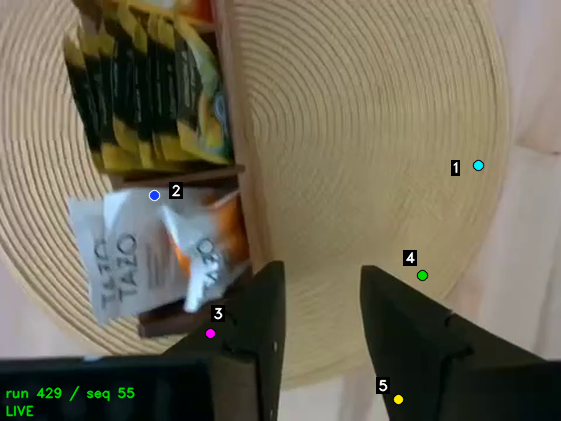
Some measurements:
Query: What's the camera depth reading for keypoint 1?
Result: approx. 25.1 centimeters
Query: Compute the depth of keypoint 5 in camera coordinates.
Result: approx. 8.1 centimeters
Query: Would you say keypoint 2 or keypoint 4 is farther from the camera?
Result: keypoint 4
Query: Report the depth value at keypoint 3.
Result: approx. 6.6 centimeters
